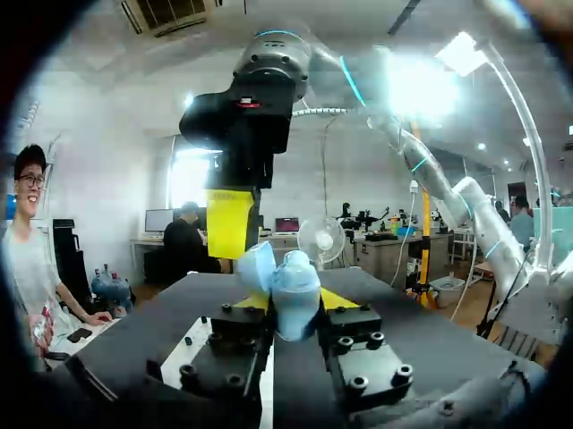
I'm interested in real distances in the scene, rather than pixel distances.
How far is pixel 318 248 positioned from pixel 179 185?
2735 mm

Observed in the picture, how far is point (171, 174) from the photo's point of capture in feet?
8.807

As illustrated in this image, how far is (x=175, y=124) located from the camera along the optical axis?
2278mm

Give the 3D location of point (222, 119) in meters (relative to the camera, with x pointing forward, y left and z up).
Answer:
(0.138, 0.062, 0.086)

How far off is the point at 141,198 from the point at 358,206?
3.446 meters

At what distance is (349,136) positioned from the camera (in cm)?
278.3

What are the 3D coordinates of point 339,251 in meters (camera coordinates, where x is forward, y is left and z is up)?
(1.220, -0.299, -0.220)

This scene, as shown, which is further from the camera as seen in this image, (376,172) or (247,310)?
(376,172)

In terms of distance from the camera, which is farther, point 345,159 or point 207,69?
point 345,159

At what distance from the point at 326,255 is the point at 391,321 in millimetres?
902

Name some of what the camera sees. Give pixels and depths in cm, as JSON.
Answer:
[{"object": "earbud case", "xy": [284, 288], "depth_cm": 7.8}]

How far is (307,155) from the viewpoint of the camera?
9.077 feet

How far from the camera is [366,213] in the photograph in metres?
1.778

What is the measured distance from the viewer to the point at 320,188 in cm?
275.7

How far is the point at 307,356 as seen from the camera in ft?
0.735

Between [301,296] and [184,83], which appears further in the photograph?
[184,83]

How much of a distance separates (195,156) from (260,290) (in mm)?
3314

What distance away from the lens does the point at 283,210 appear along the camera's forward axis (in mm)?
2727
